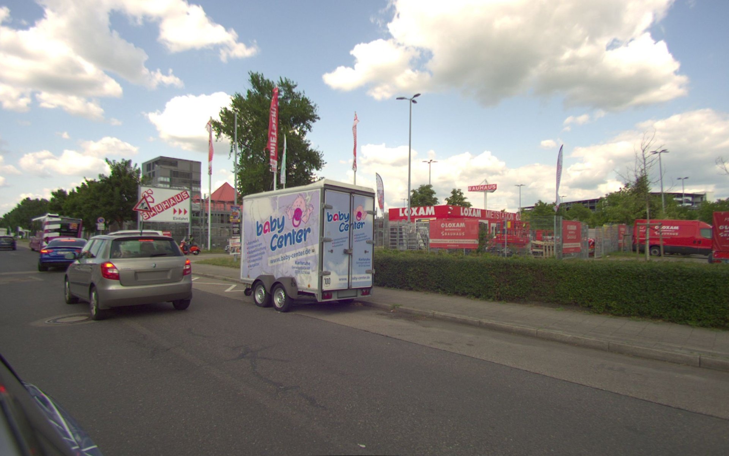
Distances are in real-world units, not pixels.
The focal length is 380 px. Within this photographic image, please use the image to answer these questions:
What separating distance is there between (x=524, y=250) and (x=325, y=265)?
1605 centimetres

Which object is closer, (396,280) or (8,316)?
(8,316)

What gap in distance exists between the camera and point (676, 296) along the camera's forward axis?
6.54m

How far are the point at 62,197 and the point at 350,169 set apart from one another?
5661 centimetres

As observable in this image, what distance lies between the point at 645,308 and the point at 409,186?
80.1ft

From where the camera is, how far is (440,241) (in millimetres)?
23787

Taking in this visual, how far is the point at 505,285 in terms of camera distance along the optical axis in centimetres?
865

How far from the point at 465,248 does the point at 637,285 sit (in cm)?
1571

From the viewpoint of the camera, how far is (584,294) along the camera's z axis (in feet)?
25.0

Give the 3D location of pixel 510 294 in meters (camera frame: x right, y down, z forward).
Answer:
(3.44, 1.49, 8.58)

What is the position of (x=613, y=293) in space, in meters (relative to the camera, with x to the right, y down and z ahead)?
(4.83, 1.23, 7.20)

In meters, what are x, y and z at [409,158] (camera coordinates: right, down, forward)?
(4.16, -5.40, 30.96)

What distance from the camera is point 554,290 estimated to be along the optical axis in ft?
26.4

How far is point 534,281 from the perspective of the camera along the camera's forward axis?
8.25 metres

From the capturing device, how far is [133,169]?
43478mm

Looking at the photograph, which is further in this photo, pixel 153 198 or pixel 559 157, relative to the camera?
pixel 153 198

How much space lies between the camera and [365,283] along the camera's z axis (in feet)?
26.7

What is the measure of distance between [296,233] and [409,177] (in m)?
24.0

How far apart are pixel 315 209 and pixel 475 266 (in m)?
4.25

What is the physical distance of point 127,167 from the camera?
43.1 meters

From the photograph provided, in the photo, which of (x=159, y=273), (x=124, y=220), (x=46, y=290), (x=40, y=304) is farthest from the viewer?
(x=124, y=220)

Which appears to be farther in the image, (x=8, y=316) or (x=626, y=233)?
(x=626, y=233)

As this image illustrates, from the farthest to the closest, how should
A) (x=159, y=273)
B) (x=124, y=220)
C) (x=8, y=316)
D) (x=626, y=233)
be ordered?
(x=124, y=220) → (x=626, y=233) → (x=8, y=316) → (x=159, y=273)
